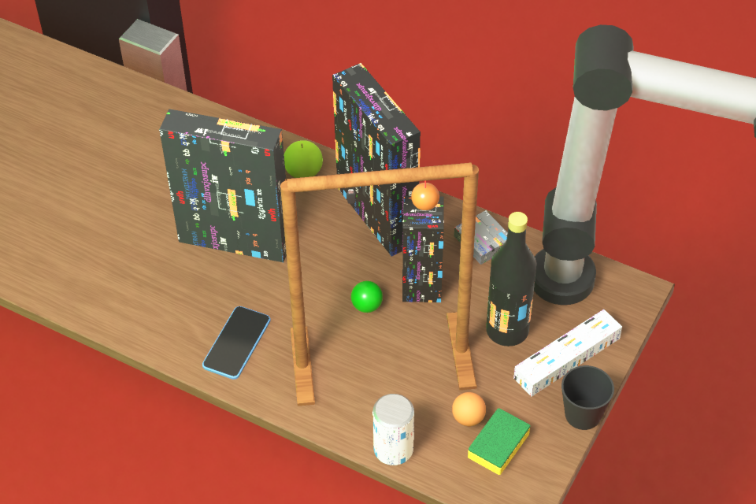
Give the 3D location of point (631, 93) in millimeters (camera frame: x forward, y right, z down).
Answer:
(2354, 389, -243)

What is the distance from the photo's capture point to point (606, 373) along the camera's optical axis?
255.5cm

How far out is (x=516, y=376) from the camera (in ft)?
8.647

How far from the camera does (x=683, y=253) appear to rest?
3968mm

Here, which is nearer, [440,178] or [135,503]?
[440,178]

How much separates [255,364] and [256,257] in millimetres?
238

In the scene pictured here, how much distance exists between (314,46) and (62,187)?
1652 mm

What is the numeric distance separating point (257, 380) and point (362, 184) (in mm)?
514

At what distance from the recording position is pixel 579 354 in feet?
8.650

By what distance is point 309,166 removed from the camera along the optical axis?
2.897 meters

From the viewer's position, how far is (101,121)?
9.988 feet

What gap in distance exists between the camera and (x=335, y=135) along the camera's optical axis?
280.9 cm

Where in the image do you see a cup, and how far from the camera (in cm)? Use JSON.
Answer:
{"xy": [586, 396], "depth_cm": 261.0}

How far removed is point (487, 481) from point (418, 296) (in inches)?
15.13

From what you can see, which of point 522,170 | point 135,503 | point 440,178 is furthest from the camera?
point 522,170

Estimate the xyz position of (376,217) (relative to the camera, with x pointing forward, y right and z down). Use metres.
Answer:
(2.806, -0.004, -0.062)

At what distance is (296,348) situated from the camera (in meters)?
2.611

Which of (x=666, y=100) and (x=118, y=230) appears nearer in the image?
(x=666, y=100)

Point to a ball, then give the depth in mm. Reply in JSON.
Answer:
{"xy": [468, 409], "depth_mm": 2550}
